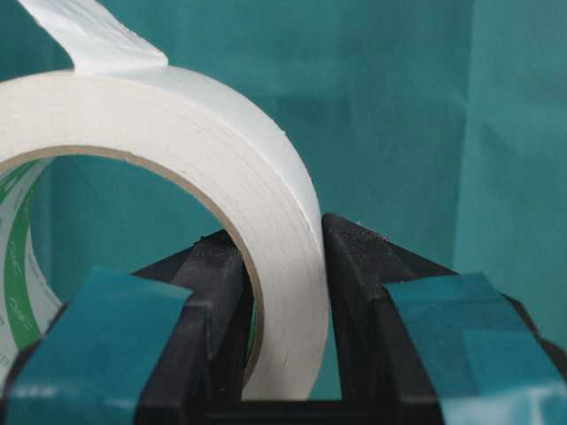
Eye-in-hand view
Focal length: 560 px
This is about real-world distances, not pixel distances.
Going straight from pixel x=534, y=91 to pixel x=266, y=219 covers 26.0 cm.
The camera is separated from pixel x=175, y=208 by 32.4 cm.
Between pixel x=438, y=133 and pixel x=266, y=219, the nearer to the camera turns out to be pixel x=266, y=219.
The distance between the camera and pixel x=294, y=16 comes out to 31.9 cm.
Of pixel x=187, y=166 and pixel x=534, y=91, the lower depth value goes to pixel x=187, y=166.
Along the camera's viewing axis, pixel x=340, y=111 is 32.6 cm out.
